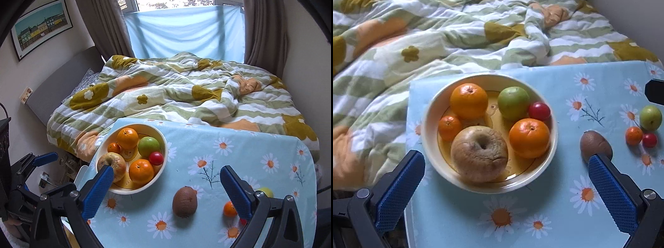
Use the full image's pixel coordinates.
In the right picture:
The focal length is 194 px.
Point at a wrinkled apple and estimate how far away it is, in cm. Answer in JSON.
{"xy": [479, 154], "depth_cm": 20.5}
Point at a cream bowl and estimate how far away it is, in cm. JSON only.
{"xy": [433, 106], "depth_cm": 28.2}
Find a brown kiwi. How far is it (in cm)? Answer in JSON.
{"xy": [595, 145], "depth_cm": 26.5}
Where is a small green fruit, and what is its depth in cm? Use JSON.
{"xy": [650, 117], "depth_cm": 30.3}
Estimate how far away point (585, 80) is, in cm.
40.1
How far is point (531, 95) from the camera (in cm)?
31.8
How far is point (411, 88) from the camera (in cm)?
33.7
